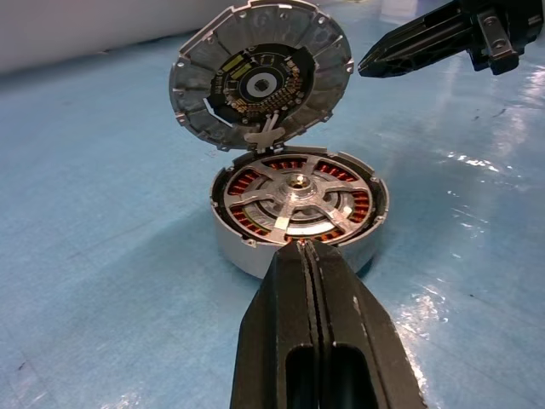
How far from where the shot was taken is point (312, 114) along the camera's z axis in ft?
0.601

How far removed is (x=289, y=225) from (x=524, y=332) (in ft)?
0.393

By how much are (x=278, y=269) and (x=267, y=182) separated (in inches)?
4.17

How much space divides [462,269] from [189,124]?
0.537ft

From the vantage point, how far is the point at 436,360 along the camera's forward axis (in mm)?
142

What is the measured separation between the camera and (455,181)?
0.247 meters

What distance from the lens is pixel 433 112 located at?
0.333 meters

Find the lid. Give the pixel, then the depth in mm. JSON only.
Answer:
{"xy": [260, 76], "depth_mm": 155}

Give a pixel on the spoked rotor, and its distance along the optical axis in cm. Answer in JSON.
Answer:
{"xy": [293, 192], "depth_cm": 17.4}

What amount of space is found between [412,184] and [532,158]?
0.117m

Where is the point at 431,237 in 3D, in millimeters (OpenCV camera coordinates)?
(95, 18, 200)

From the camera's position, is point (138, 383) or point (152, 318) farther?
point (152, 318)

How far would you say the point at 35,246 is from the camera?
18.7 centimetres

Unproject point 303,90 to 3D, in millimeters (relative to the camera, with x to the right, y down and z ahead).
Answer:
(15, -60, 169)

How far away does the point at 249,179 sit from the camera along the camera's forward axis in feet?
0.610

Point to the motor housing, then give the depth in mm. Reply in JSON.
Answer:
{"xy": [298, 218], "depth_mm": 166}

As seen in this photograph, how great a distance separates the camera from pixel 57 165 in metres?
0.245

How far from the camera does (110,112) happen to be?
12.28 inches

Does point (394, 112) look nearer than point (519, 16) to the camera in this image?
No

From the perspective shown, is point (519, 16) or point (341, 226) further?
point (519, 16)
